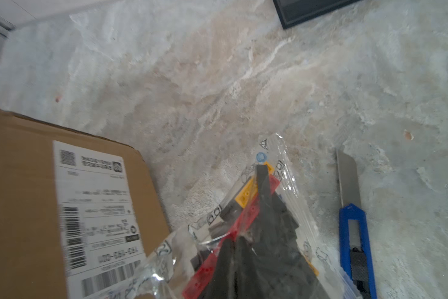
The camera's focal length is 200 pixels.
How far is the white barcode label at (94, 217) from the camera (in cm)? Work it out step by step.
True size ≈ 6.6 cm
Edges: (59, 222), (134, 213)
Size in the image = √((134 − 59)² + (222 − 213)²) = 76 px
Distance = focal length × true size / size in the image = 200 × 6.6 / 76 = 17.4 cm
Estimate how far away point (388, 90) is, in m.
0.24
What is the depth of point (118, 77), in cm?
36.3
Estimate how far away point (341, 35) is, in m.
0.28
